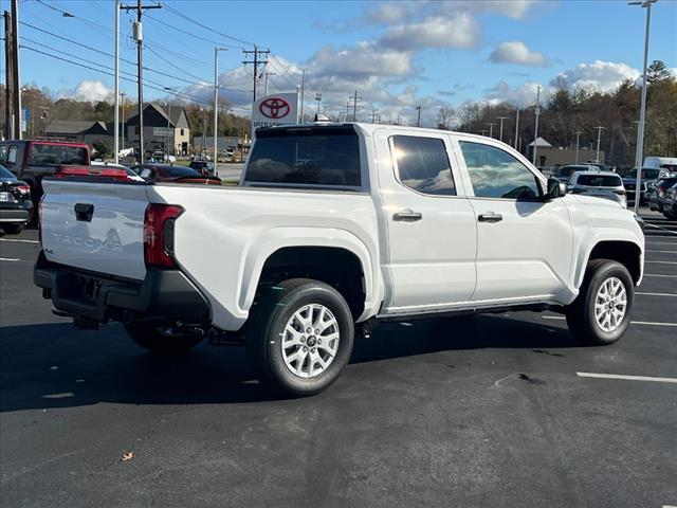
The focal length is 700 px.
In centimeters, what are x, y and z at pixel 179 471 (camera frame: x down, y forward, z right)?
(122, 393, -90)

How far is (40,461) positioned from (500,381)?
11.3ft

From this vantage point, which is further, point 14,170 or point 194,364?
point 14,170

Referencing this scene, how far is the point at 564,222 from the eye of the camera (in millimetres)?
6516

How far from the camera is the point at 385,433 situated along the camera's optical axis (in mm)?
4508

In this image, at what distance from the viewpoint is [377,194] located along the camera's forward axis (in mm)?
5355

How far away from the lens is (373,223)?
5.28m

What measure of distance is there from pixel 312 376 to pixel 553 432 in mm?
1702

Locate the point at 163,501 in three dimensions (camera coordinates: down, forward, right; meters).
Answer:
(1.27, 3.59, -0.90)

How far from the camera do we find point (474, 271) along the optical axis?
5.89 meters

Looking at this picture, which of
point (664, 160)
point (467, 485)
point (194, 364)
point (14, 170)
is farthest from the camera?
point (664, 160)

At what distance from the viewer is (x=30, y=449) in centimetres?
427

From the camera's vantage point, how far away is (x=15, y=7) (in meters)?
31.2

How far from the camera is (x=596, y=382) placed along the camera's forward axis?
5.73 m

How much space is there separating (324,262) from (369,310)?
0.51 metres

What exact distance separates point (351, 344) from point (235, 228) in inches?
52.8

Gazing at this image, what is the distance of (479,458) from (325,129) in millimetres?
2975

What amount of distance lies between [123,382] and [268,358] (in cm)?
145

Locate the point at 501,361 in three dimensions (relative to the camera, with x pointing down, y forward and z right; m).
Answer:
(0.97, 6.31, 1.48)

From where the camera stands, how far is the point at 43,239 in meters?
5.32

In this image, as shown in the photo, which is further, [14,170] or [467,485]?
[14,170]

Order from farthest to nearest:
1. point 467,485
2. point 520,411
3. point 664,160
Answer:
point 664,160 > point 520,411 > point 467,485

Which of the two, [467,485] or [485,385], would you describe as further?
[485,385]
